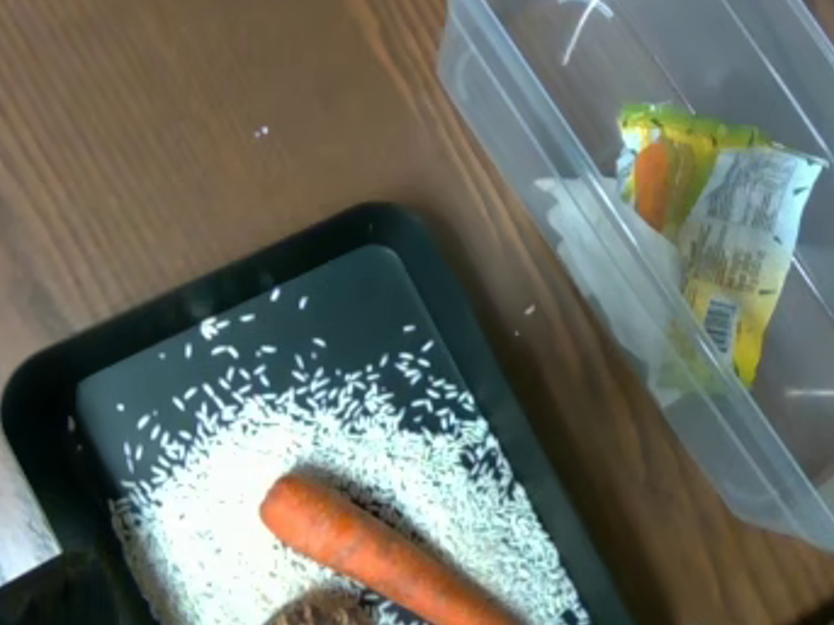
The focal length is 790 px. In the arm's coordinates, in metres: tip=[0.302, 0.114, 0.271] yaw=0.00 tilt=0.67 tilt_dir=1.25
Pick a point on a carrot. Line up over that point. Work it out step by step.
Carrot: at (314, 516)
Going straight down, the gripper lands at: (336, 483)
Gap right in the image ≈ -0.010 m
Gap up in the image ≈ -0.012 m
Image right, in the arm's axes = (cos(yaw), sin(yaw)) = (cos(0.00), sin(0.00)) = (1.000, 0.000)
Image up, in the arm's axes = (-sin(yaw), cos(yaw)) = (0.000, 1.000)
Move = gap right · image right + gap up · image up = -0.010 · (1.000, 0.000) + (-0.012) · (0.000, 1.000) = (-0.010, -0.012) m
Goal = tip + move = (0.302, 0.114) + (-0.010, -0.012) = (0.292, 0.102) m
Length of the move = √((-0.010)² + (-0.012)²) = 0.016 m
Lined up to begin with (within 0.02 m)? 0.016 < 0.02, so yes
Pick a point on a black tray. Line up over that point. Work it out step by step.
Black tray: at (81, 373)
Going straight down, the gripper lands at: (336, 483)
Gap right in the image ≈ -0.111 m
Gap up in the image ≈ 0.046 m
Image right, in the arm's axes = (cos(yaw), sin(yaw)) = (cos(0.00), sin(0.00)) = (1.000, 0.000)
Image up, in the arm's axes = (-sin(yaw), cos(yaw)) = (0.000, 1.000)
Move = gap right · image right + gap up · image up = -0.111 · (1.000, 0.000) + 0.046 · (0.000, 1.000) = (-0.111, 0.046) m
Goal = tip + move = (0.302, 0.114) + (-0.111, 0.046) = (0.191, 0.160) m
Length of the move = √((-0.111)² + 0.046²) = 0.120 m
Lined up to begin with (within 0.02 m)? 0.120 ≥ 0.02, so no
